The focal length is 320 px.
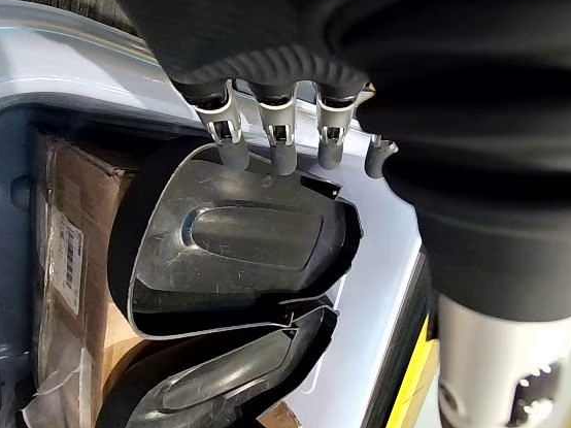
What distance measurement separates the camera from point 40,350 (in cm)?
30.2

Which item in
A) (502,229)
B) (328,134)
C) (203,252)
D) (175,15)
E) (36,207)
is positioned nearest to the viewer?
(502,229)

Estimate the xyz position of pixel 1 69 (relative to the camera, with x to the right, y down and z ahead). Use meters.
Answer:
(-0.087, -0.044, 0.105)

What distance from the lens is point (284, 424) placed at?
1.247 feet

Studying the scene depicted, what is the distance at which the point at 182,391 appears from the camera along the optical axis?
0.878 ft

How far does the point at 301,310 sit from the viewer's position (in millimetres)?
328

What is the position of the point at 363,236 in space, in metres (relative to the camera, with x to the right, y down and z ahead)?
(0.097, 0.029, 0.397)

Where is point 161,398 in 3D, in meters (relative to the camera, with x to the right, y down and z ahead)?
(-0.098, 0.146, 0.252)

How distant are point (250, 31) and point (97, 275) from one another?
0.706 feet

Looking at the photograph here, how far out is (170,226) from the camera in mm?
229

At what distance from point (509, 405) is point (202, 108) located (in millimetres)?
127

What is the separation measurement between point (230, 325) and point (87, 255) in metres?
0.114

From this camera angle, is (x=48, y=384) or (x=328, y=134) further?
(x=48, y=384)

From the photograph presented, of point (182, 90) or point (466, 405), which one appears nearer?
point (466, 405)

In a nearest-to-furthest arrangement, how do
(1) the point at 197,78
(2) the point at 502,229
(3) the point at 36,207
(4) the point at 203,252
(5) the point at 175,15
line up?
1. (2) the point at 502,229
2. (5) the point at 175,15
3. (1) the point at 197,78
4. (4) the point at 203,252
5. (3) the point at 36,207

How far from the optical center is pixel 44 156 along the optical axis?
27.1 centimetres

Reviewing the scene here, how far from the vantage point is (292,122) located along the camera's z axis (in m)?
0.153

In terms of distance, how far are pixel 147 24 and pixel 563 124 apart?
3.20 inches

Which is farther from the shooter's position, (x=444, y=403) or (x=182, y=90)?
(x=182, y=90)

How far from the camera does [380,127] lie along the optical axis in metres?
0.064

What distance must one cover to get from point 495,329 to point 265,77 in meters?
0.078

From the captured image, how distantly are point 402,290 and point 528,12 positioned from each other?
378 mm

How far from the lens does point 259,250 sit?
29.1cm
